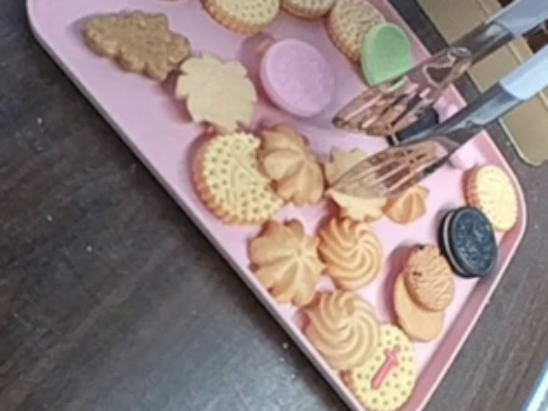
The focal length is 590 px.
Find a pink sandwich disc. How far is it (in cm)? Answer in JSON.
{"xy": [295, 71], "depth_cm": 30.0}
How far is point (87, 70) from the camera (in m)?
0.27
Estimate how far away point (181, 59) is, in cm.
28.3
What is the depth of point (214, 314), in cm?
27.5
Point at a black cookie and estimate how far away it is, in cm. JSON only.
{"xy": [469, 243], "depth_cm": 34.1}
